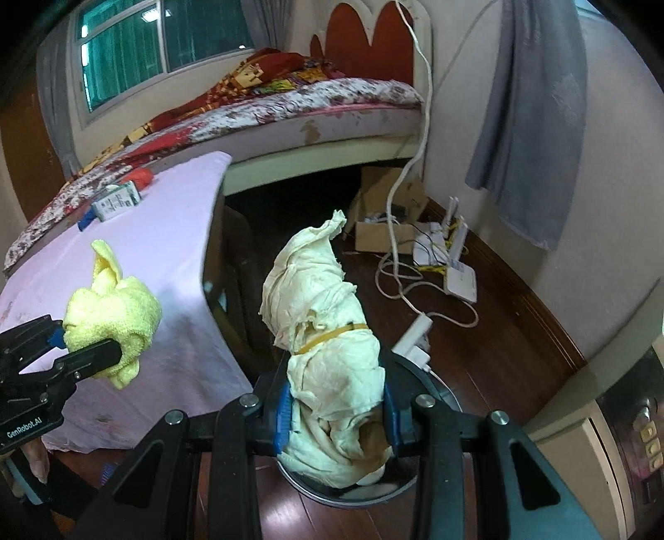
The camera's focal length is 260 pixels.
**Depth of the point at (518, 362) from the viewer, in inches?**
Looks like 22 in.

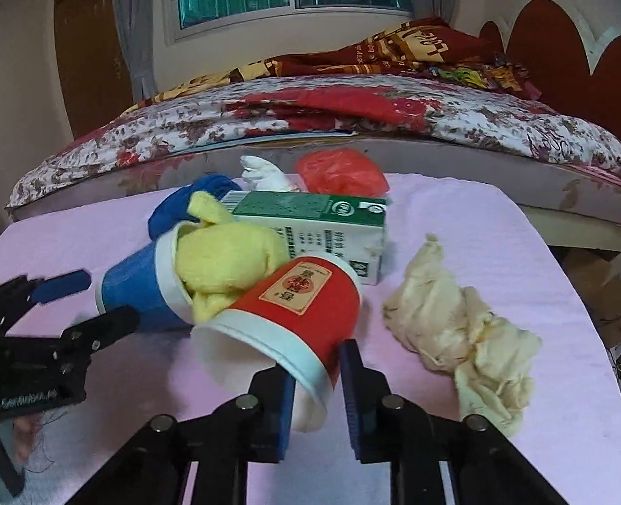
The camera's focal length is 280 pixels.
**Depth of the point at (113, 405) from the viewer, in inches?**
Looks like 5 in.

